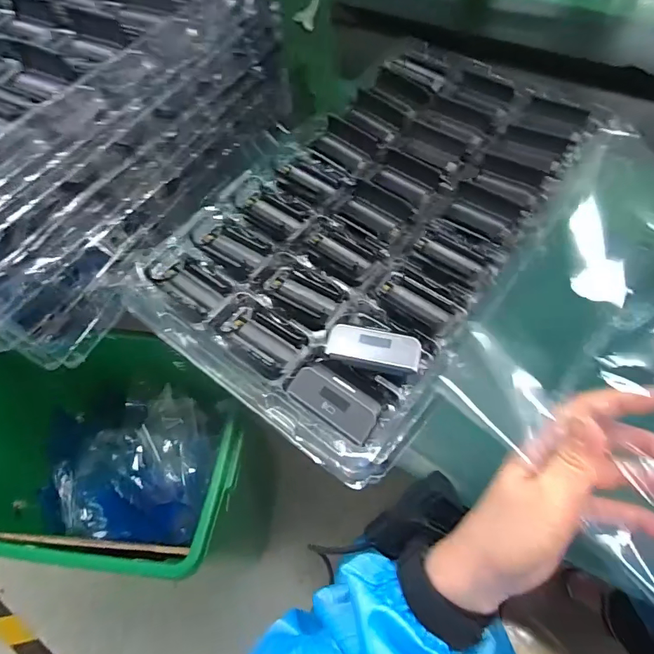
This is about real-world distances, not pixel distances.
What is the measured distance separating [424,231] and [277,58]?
10.89 inches

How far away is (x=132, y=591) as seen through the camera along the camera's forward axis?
103.7 cm

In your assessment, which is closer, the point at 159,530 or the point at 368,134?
the point at 368,134

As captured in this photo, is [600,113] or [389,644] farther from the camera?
[600,113]

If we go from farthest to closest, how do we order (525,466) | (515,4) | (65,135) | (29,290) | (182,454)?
1. (515,4)
2. (182,454)
3. (29,290)
4. (65,135)
5. (525,466)

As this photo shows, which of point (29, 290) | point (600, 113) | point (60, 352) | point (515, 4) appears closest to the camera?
point (29, 290)

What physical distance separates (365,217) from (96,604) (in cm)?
110.0

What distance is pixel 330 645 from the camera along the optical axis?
0.28m

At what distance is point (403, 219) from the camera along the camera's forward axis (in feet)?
1.52

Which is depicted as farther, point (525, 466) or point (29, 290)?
point (29, 290)

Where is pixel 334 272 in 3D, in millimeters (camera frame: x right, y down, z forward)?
(7, -54, 432)

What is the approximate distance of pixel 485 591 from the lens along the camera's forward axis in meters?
0.25

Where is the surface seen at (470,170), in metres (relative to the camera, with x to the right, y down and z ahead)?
(0.160, -0.174, 0.487)

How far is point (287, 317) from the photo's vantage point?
40.6cm

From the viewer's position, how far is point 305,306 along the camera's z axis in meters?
0.41

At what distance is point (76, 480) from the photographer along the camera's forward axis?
0.84 m

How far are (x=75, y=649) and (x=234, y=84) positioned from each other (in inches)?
46.64

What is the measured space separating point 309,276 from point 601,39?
41.95 inches

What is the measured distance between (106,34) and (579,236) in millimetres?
526

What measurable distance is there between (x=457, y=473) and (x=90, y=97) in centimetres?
44.7

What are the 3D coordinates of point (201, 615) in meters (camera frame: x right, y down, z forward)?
(-0.305, 0.700, 1.060)

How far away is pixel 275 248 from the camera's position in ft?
1.47

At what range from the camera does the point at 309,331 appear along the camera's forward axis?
1.305ft
